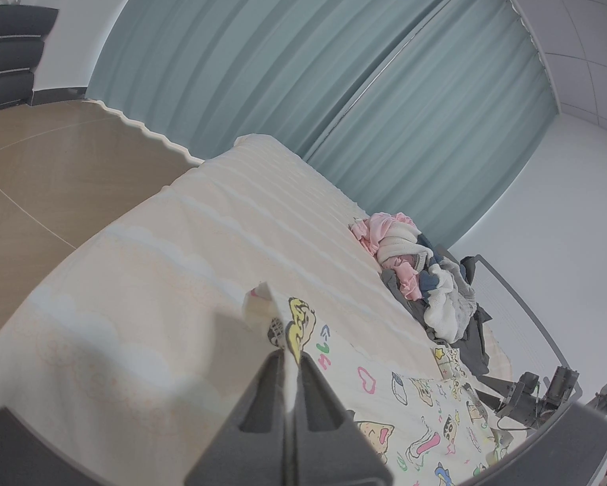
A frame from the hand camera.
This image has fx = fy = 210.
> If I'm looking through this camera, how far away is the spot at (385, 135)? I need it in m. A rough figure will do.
I'd say 1.24 m.
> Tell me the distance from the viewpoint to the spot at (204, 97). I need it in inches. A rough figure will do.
Depth: 40 in.
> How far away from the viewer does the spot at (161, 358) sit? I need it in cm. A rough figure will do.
I'd say 8 cm.
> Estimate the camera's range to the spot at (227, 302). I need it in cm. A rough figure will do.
It's 14 cm away.
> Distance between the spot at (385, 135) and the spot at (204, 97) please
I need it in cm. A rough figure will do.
~120 cm
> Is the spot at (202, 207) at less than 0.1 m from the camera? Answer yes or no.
no
